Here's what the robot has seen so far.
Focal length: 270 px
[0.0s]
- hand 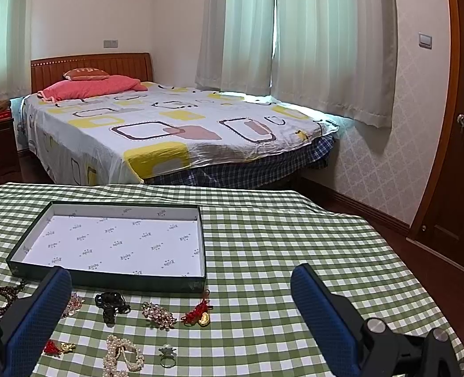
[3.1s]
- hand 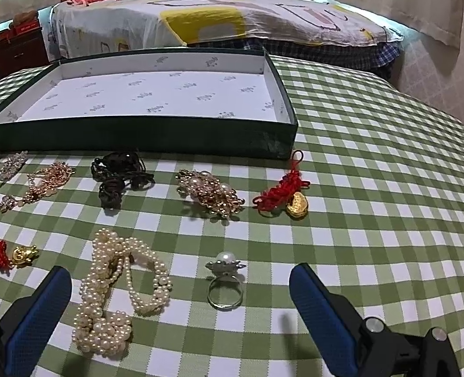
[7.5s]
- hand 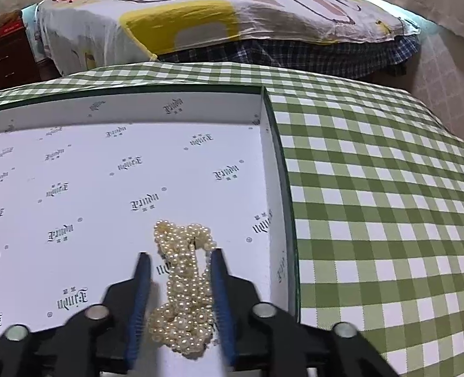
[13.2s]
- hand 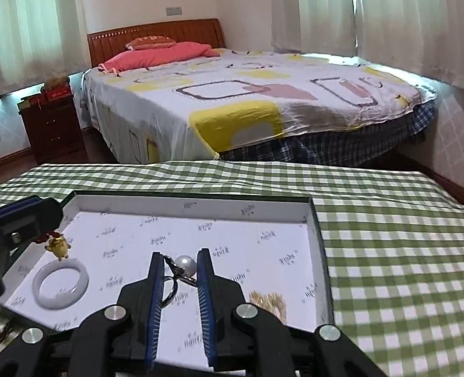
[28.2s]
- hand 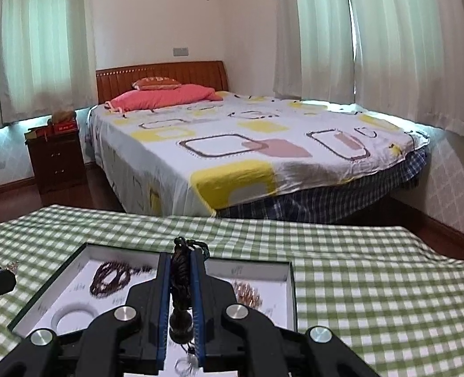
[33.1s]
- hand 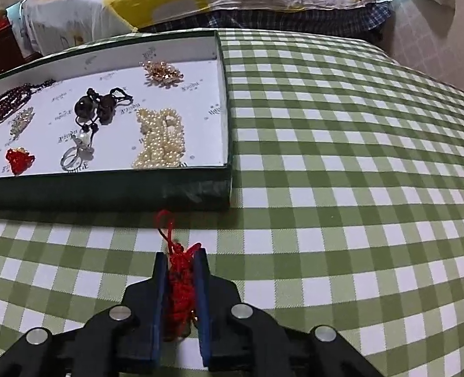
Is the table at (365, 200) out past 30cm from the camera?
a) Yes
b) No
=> b
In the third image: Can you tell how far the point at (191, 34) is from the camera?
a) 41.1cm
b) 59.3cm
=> a
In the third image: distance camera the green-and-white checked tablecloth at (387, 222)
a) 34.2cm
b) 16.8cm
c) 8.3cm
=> b
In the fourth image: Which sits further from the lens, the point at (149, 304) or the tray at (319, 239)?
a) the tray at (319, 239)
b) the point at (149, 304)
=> a
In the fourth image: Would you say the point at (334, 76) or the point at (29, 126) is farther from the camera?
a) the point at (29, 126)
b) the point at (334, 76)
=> a
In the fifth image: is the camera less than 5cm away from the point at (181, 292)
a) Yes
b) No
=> b
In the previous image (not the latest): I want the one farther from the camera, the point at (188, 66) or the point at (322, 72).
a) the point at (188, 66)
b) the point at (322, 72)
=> a
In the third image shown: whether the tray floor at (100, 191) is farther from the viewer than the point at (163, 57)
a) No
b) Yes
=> a
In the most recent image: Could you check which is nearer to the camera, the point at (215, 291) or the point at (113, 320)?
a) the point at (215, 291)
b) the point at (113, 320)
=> b
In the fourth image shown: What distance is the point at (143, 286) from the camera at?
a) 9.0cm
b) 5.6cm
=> a
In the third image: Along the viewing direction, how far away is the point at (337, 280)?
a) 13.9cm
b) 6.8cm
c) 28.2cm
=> a
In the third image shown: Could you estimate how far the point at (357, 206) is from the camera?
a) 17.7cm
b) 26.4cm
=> a
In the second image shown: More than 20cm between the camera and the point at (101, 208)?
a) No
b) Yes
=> a
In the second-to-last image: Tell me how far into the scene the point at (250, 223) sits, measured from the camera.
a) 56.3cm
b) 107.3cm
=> a
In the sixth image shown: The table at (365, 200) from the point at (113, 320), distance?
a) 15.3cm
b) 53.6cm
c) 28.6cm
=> a
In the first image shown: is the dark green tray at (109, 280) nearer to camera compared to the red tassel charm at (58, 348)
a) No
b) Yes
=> a
